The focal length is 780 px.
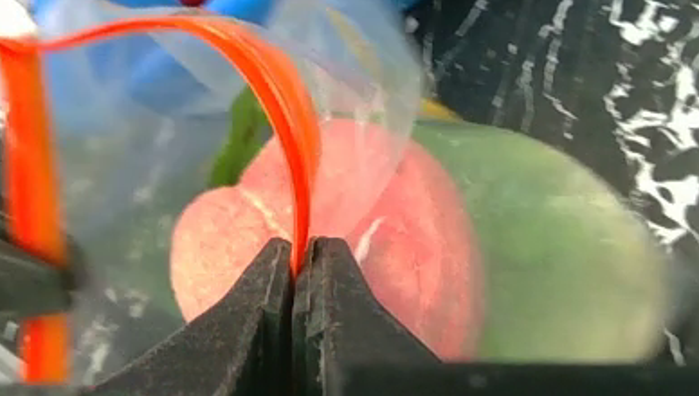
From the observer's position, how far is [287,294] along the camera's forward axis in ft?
0.39

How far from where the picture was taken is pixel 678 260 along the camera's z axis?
34.8 centimetres

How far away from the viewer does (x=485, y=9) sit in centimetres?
42.7

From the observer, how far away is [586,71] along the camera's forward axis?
1.270ft

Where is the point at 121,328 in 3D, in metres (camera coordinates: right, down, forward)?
(-0.056, 0.032, 0.193)

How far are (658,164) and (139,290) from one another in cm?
25.7

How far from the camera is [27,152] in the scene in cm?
17.7

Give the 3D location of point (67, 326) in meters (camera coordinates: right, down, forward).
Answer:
(-0.068, 0.031, 0.188)

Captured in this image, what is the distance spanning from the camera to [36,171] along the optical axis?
17.9cm

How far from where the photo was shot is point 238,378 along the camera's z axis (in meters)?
0.08

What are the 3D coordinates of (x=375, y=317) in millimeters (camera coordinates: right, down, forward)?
(3, 15, 102)

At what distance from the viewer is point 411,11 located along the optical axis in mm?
457

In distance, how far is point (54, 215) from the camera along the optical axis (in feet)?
0.60
